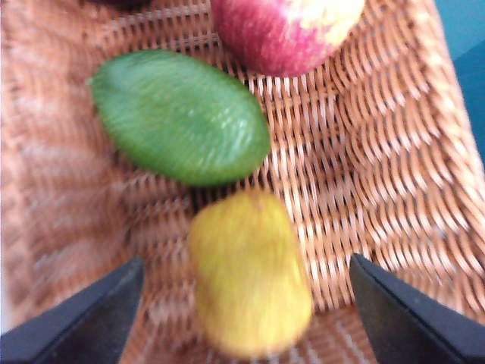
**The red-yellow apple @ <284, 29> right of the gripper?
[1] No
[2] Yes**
[2]

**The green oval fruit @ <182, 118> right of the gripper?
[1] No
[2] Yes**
[1]

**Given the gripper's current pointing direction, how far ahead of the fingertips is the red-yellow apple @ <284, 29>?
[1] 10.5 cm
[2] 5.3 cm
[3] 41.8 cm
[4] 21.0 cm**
[2]

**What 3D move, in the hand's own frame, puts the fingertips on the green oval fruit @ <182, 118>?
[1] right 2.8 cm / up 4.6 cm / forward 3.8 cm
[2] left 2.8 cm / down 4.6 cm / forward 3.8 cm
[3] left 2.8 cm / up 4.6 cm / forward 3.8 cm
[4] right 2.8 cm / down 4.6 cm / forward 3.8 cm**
[3]

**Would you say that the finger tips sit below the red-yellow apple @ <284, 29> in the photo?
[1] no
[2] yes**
[2]

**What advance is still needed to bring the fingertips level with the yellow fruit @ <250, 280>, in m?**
0.013 m

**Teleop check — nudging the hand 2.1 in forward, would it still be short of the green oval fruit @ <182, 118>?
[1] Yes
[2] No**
[2]

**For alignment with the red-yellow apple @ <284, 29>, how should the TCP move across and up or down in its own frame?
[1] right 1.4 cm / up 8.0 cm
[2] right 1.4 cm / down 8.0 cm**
[1]

